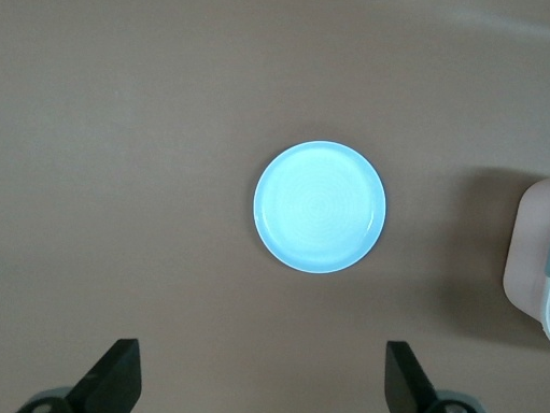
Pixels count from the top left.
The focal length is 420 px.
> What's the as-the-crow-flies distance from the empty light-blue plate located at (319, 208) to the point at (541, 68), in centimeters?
Taking depth into account, the empty light-blue plate located at (319, 208) and the point at (541, 68) are 38.6 cm apart.
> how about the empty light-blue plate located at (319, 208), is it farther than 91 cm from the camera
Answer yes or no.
no
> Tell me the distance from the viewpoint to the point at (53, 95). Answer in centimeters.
In this image, the depth of the point at (53, 95) is roughly 59.3 cm.
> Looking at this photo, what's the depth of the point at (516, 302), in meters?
The point at (516, 302) has a depth from the camera of 0.573 m.
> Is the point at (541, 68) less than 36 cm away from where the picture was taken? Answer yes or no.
no
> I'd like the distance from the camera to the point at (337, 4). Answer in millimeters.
The point at (337, 4) is at a depth of 588 mm.
